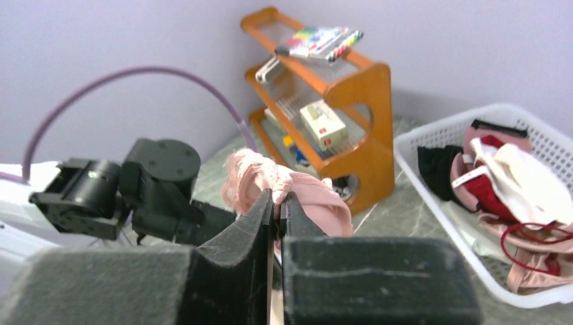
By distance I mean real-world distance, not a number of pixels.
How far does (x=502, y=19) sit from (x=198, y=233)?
24.19 inches

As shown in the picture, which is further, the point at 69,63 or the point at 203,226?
the point at 69,63

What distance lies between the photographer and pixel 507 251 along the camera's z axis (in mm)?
439

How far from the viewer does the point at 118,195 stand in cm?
31.2

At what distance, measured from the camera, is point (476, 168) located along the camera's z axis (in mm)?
499

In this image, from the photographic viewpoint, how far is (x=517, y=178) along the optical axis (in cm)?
44.6

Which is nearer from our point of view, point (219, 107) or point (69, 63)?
point (69, 63)

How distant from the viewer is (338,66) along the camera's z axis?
479 mm

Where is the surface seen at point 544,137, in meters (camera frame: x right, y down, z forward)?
(0.452, -0.043, 0.518)

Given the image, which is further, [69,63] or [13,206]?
[69,63]

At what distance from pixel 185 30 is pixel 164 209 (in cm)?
58.6

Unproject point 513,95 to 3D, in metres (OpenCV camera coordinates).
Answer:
(0.447, -0.133, 0.585)

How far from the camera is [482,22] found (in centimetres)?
54.2

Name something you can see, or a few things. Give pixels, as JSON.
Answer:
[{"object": "bra", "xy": [307, 191]}]

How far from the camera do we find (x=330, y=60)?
49.0 centimetres

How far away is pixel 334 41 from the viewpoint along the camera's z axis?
1.691ft

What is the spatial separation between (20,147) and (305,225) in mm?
738

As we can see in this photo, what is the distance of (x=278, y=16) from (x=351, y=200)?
508mm
